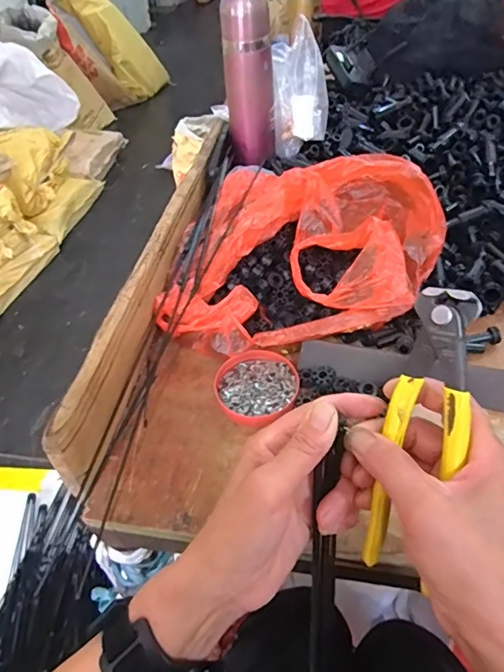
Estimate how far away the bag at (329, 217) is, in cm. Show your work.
Edge pixels: (175, 335), (431, 185)
Actual span ≈ 31.8 cm
Span in pixels = √((431 − 175)² + (335 − 185)²) = 297 px
Focal length ≈ 480 px
Depth = focal length × actual span ÷ span in pixels = 480 × 31.8 ÷ 297 = 51.4 cm
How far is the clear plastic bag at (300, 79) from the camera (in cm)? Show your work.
Edge pixels: (298, 19), (302, 143)
Actual span ≈ 17.6 cm
Span in pixels = √((302 − 298)² + (143 − 19)²) = 124 px
Depth = focal length × actual span ÷ span in pixels = 480 × 17.6 ÷ 124 = 68.1 cm
